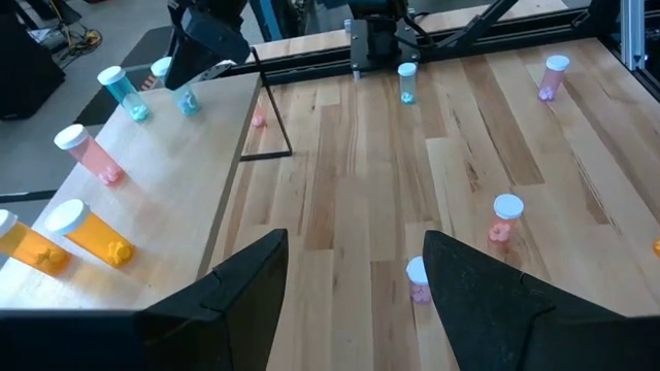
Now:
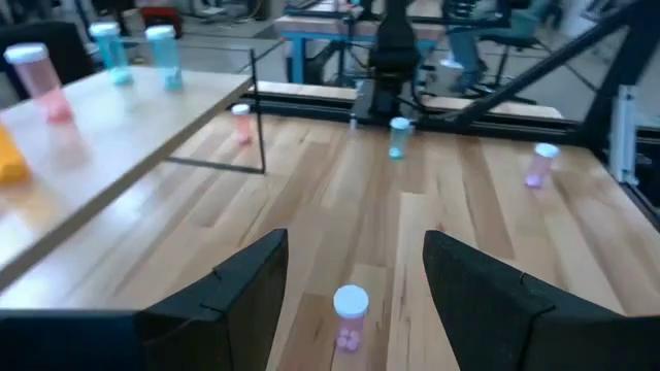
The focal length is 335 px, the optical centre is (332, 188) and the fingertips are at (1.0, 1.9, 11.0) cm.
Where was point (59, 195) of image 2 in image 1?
[173, 261]
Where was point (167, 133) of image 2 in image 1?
[221, 169]
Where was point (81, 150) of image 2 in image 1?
[159, 209]
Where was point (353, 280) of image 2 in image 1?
[408, 241]
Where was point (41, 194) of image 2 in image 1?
[158, 265]
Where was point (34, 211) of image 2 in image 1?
[163, 284]
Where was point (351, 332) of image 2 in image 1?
[422, 288]
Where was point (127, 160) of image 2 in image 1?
[205, 210]
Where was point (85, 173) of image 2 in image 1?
[175, 231]
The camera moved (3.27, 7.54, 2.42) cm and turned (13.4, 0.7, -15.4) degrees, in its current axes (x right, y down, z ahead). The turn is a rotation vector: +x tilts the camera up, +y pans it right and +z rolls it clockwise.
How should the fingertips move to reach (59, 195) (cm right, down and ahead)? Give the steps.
Match in image 1: (173, 261)
Lens distortion: small
Corrected for the turn = (173, 261) rotated by (-13.4, -0.7, 15.4) degrees = (131, 298)
Shift in y = 298 - 195 = 103 px
Pixels from centre = 298 - 188 = 110 px
Depth = (focal length × move down - pixels from centre × move ahead) / shift = (335 × 7.54 - 110 × 2.42) / 103 = (2525.9 - 266.2) / 103 = 2259.7 / 103 = 21.9 cm
Right of the camera ≈ -18.1 cm
Down from the camera ≈ 0.5 cm
Offset = (right, down, depth) - fingertips = (-18.1, 0.5, 21.9) - (1.0, 1.9, 11.0) = (-19.1, -1.4, 10.9) cm
Between the fingers? no
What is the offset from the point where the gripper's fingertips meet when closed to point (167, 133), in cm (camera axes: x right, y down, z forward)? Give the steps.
Match in image 1: (221, 169)
Lens distortion: small
Corrected for the turn = (221, 169) rotated by (-13.4, -0.7, 15.4) degrees = (215, 217)
Shift in y = 217 - 133 = 84 px
Pixels from centre = 217 - 188 = 29 px
Depth = (focal length × move down - pixels from centre × move ahead) / shift = (335 × 7.54 - 29 × 2.42) / 84 = (2525.9 - 70.18) / 84 = 2455.72 / 84 = 29.2 cm
Right of the camera = (x - centre x) × depth / focal length = (167 - 332) × 29.2 / 335 = -14.4 cm
Down from the camera = (y - centre y) × depth / focal length = (133 - 188) × 29.2 / 335 = -4.8 cm
Offset = (right, down, depth) - fingertips = (-14.4, -4.8, 29.2) - (1.0, 1.9, 11.0) = (-15.4, -6.7, 18.2) cm
Between the fingers? no
